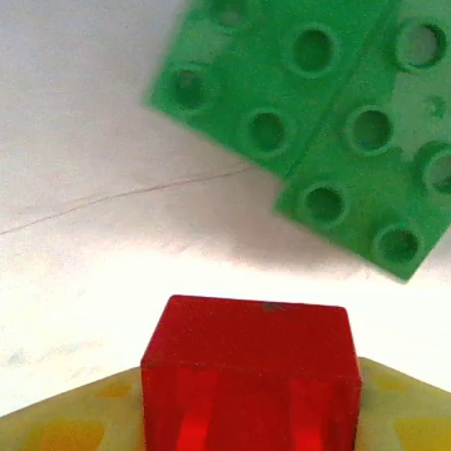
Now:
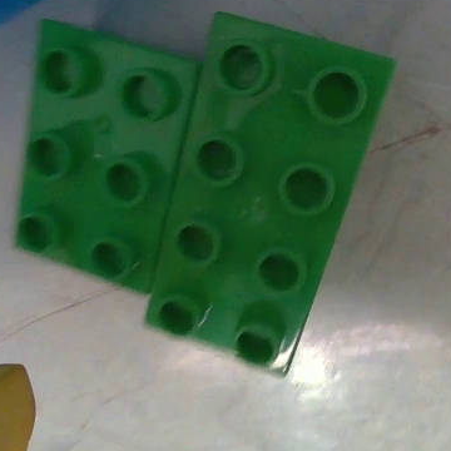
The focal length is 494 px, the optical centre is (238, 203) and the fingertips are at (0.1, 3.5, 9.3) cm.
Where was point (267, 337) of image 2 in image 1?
[417, 236]
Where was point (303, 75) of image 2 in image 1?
out of view
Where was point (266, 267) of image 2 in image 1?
[433, 166]
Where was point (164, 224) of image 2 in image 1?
[332, 105]
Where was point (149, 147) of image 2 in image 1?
[347, 16]
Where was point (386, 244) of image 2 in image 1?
out of view
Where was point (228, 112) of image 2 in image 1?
out of view
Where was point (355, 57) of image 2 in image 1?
out of view
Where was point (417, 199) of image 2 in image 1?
out of view
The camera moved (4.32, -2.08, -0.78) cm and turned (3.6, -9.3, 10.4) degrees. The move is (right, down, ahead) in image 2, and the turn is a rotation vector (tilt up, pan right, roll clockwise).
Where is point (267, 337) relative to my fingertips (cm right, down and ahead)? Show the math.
Same point in image 1: (417, 236)
Lens distortion: small
Without the rotation = (417, 236) rotated by (-3.6, 9.3, -10.4) degrees = (521, 228)
Parallax in x = 521 - 267 = 254 px
Pixels from centre = 521 - 238 = 283 px
Depth = (focal length · move right - pixels from centre · move ahead) / parallax = (494 · 4.32 - 283 · (-0.78)) / 254 = (2134.08 - (-220.74)) / 254 = 2354.82 / 254 = 9.3 cm
Right of the camera = (x - centre x) · depth / focal length = (267 - 238) · 9.3 / 494 = 0.5 cm
Down from the camera = (y - centre y) · depth / focal length = (337 - 203) · 9.3 / 494 = 2.5 cm
From the fingertips = (right, down, depth) - fingertips = (0.5, 2.5, 9.3) - (0.1, 3.5, 9.3) = (0.4, -1.0, 0.0) cm
Between the fingers? yes
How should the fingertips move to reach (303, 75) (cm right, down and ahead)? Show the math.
Same point in image 1: out of view, so can't triangulate
Depth ≈ 8.2 cm
Right of the camera = (x - centre x) · depth / focal length = (303 - 238) · 8.2 / 494 = 1.1 cm
Down from the camera = (y - centre y) · depth / focal length = (75 - 203) · 8.2 / 494 = -2.1 cm
From the fingertips = (right, down, depth) - fingertips = (1.1, -2.1, 8.2) - (0.1, 3.5, 9.3) = (1.0, -5.6, -1.1) cm
Between the fingers? no
